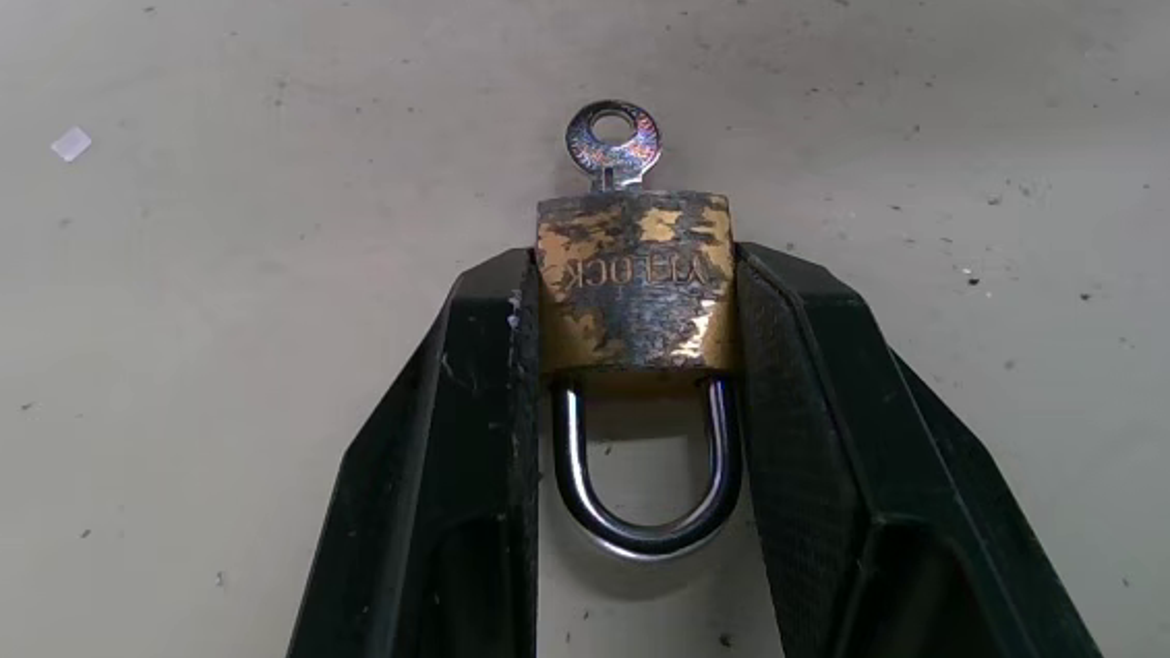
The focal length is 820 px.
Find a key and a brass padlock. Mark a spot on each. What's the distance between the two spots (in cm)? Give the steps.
Key: at (611, 145), depth ≈ 10.9 cm
Brass padlock: at (636, 284), depth ≈ 9.2 cm
Offset across the image ≈ 1.7 cm
Depth offset = 10.9 - 9.2 = 1.7 cm
Distance = √(offset across the image² + depth offset²) = √(1.7² + 1.7²) = 2.4 cm
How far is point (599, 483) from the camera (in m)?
0.091
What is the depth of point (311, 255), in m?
0.111
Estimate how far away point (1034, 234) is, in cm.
10.6
